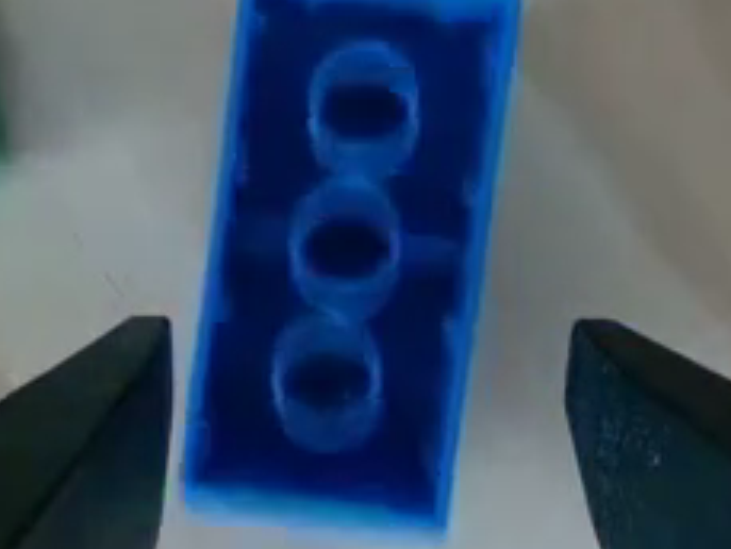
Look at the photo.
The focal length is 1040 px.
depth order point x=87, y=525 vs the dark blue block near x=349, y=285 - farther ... dark blue block near x=349, y=285
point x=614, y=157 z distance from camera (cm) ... 14.0
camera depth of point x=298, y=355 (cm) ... 11.8
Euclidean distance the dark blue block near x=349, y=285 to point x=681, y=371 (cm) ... 3.7
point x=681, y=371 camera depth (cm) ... 9.6
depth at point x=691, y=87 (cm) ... 14.0
